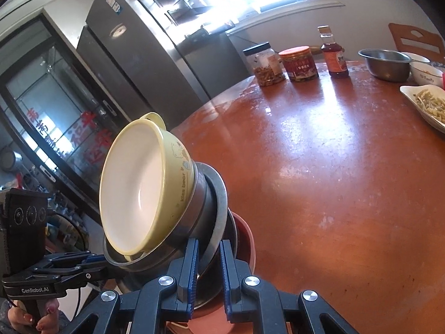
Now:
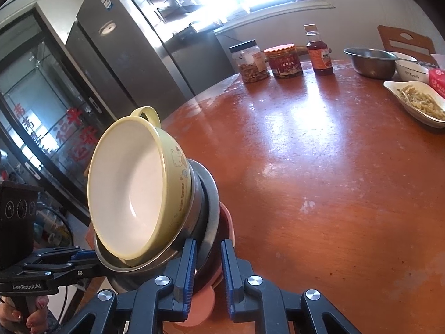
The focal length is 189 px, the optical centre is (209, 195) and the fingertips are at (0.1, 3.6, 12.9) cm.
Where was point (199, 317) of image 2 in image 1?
[218, 329]
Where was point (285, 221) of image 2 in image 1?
[303, 237]
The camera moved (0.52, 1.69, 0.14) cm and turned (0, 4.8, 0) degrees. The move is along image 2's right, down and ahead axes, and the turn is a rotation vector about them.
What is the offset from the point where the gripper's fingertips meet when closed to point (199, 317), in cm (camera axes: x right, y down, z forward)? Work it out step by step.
In image 1: (218, 329)
Lens distortion: too large to triangulate
Depth: about 12.2 cm
Right of the camera: about -0.8 cm
Down from the camera: about 9.3 cm
From the fingertips = (right, down, depth) - fingertips = (-0.8, 9.3, 12.2) - (0.1, 3.6, 12.9) = (-0.9, 5.7, -0.7) cm
Would the fingertips close on that exact spot? no
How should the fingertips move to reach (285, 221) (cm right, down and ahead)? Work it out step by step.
In image 1: (303, 237)
Lens distortion: too large to triangulate
Depth: about 18.1 cm
Right of the camera: about 7.8 cm
Down from the camera: about 2.7 cm
From the fingertips = (right, down, depth) - fingertips = (7.8, 2.7, 18.1) - (0.1, 3.6, 12.9) = (7.7, -0.9, 5.2) cm
Would the fingertips close on that exact spot? no
